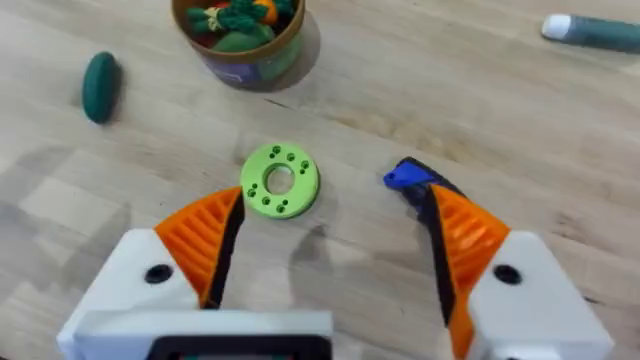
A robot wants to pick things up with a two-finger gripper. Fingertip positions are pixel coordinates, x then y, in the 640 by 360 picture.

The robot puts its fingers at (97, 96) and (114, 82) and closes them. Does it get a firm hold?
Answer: No

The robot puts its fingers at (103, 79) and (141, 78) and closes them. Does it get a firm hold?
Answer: No

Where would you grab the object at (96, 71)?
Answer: [[75, 104], [136, 77]]

